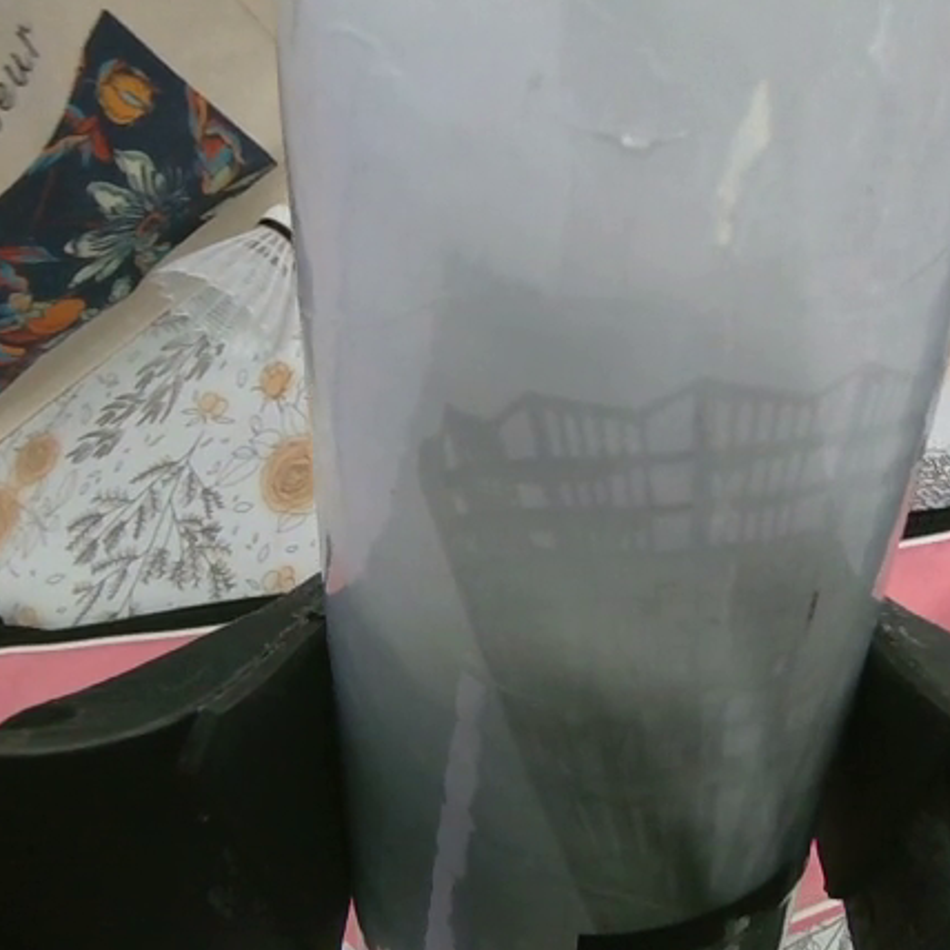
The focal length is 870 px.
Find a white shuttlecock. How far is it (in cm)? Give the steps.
Position in the image: (234, 287)
Endpoints: (219, 242), (273, 351)
Apparent size = √((273 - 219)² + (351 - 242)²) = 122 px
True size ≈ 5.9 cm
Depth = focal length × true size / apparent size = 870 × 5.9 / 122 = 42.1 cm
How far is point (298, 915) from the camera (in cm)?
9.6
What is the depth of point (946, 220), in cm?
6.8
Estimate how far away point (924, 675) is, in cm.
8.8
